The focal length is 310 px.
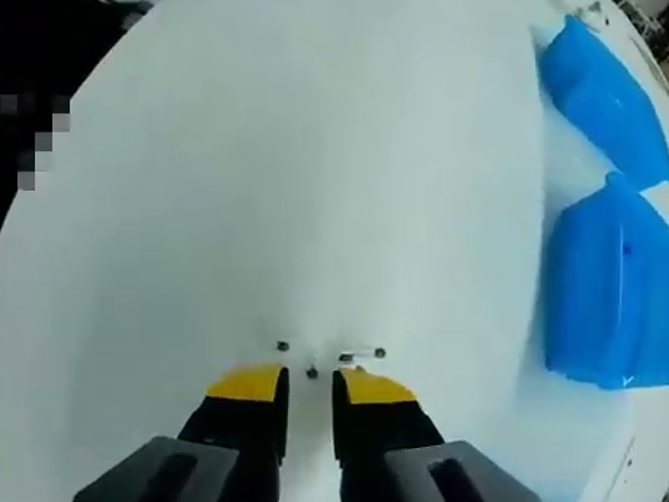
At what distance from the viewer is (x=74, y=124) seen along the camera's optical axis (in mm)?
129

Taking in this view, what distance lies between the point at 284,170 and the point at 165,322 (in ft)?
0.305

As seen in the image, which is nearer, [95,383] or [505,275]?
[95,383]

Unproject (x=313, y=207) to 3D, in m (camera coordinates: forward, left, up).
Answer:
(0.144, 0.010, 0.020)

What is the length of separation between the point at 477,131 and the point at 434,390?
15.2 centimetres

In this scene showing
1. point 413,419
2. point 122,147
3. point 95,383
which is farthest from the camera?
point 122,147

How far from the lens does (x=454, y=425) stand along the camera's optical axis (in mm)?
134

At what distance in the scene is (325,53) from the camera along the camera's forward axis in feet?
0.538

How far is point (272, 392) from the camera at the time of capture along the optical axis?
0.305 ft

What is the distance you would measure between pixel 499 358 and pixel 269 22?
9.94 inches

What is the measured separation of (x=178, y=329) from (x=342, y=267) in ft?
0.269

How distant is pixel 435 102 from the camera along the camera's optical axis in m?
0.169

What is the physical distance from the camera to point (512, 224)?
0.527ft

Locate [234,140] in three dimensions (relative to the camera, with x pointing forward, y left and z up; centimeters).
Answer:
(14.4, 5.0, 5.6)

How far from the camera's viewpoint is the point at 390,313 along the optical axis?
14.0 centimetres

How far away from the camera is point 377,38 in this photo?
17.4 centimetres

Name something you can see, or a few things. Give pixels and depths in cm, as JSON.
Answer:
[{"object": "white table", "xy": [274, 134], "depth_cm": 14.8}, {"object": "resistors", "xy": [311, 374], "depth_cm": 13.1}]

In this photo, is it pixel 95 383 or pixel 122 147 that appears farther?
pixel 122 147
